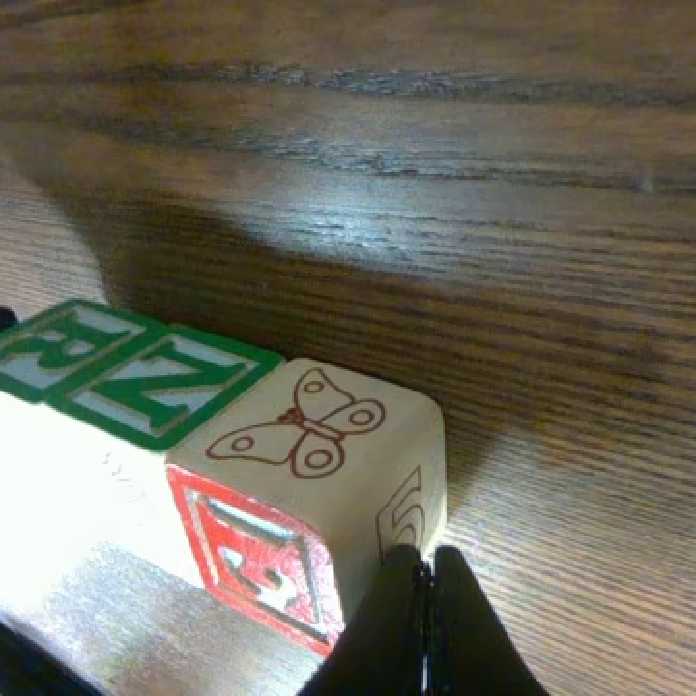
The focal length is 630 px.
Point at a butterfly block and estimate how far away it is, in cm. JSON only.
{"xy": [308, 472], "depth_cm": 8.6}
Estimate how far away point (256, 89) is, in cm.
8.9
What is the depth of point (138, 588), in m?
0.227
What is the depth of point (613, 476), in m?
0.088
